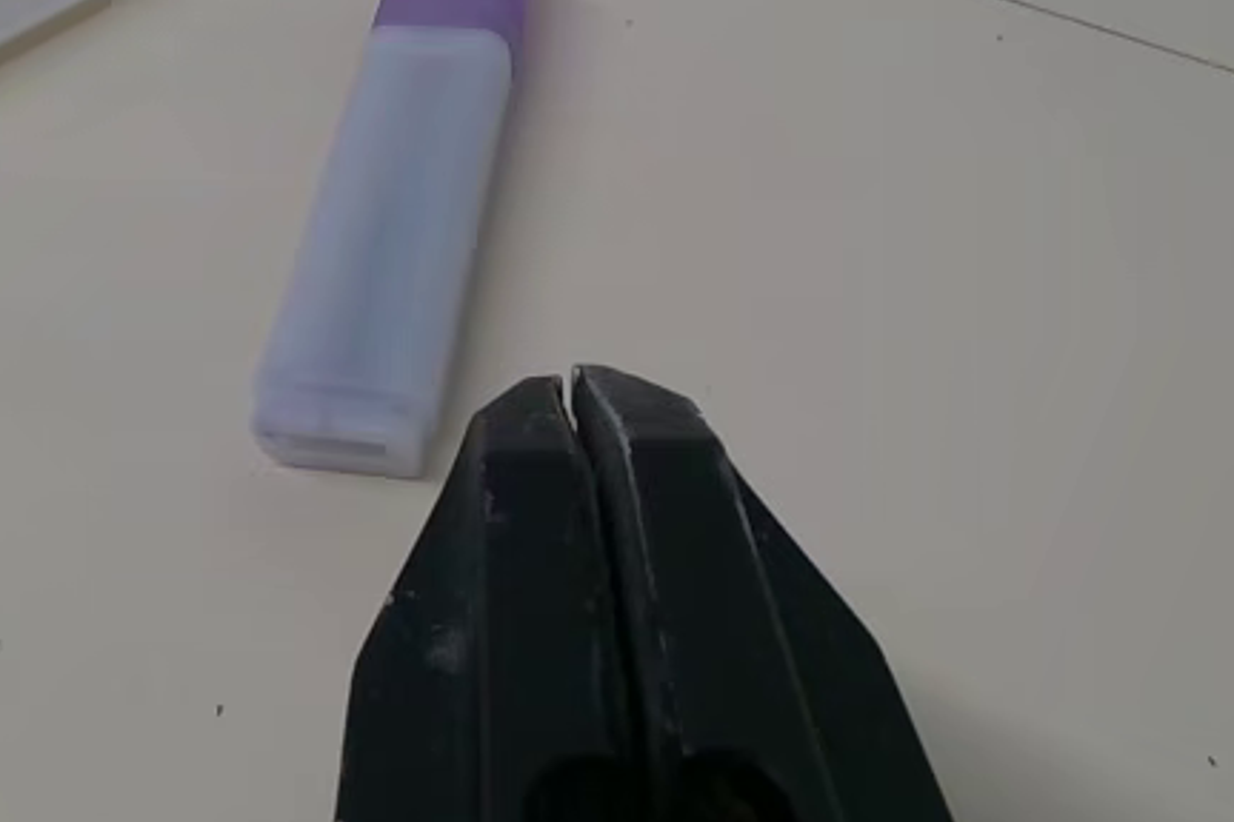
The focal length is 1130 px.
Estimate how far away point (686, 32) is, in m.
0.212
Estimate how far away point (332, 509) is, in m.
0.150
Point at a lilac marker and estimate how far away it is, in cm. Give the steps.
Location: (398, 206)
Endpoints: (323, 171), (484, 209)
Size in the image = sqrt((484 - 323)^2 + (209 - 171)^2) = 165 px
Physical size ≈ 2.7 cm
Depth = focal length * physical size / size in the image = 1130 * 2.7 / 165 = 18.5 cm
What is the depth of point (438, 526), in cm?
7.5
